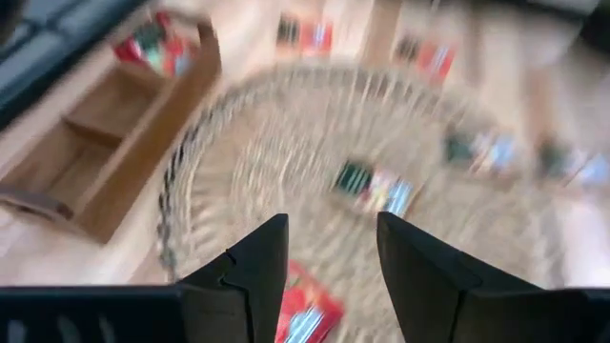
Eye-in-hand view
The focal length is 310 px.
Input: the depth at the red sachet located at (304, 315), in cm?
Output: 23.5 centimeters
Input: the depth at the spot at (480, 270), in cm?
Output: 6.5 centimeters
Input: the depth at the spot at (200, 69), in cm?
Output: 32.6 centimeters
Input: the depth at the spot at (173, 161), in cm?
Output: 30.0 centimeters
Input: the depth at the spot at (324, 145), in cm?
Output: 32.6 centimeters
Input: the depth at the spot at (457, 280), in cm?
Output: 6.1 centimeters
